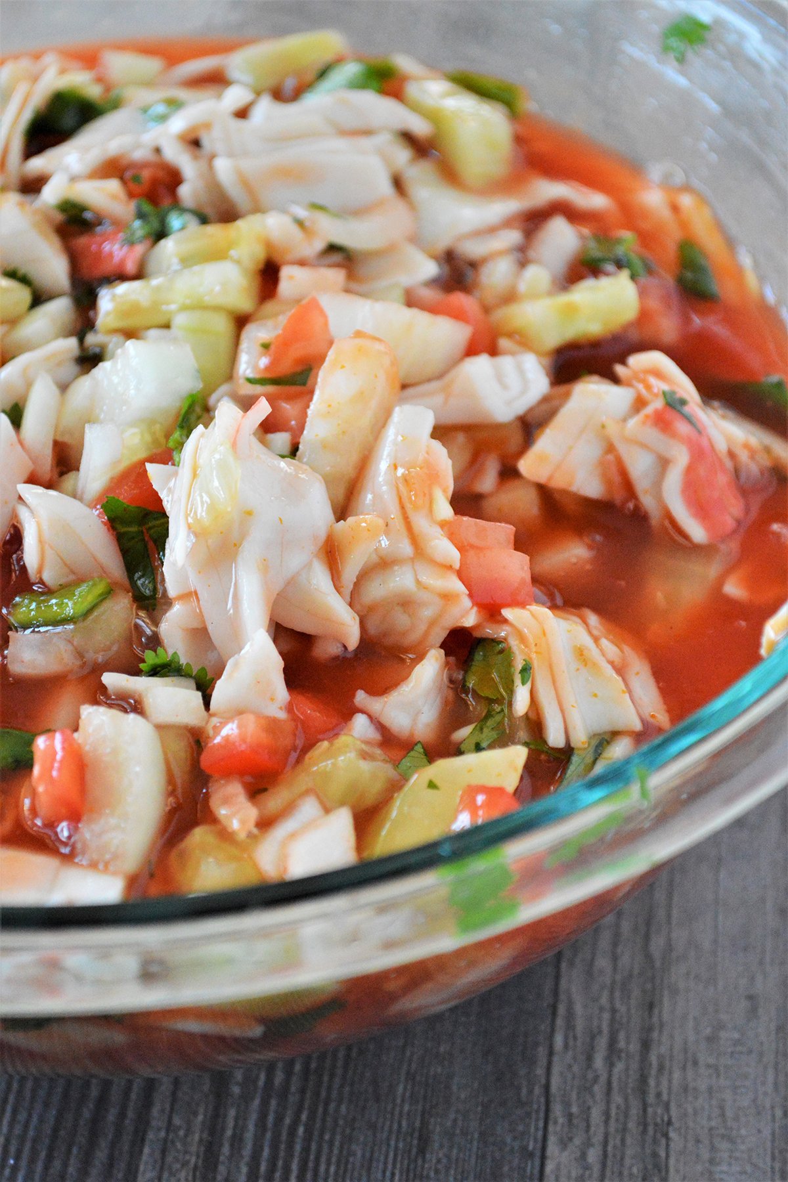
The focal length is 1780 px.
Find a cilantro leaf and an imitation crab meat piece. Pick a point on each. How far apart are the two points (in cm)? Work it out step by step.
Cilantro leaf: at (137, 544), depth ~ 32.4 cm
Imitation crab meat piece: at (249, 537), depth ~ 30.5 cm
Gap across the image ~ 2.2 cm
Depth gap = 32.4 - 30.5 = 1.9 cm
Total distance = sqrt(gap across the image**2 + depth gap**2) = sqrt(2.2**2 + 1.9**2) = 2.9 cm
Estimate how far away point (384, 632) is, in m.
0.319
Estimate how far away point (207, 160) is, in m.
0.388
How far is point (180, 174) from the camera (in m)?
0.392
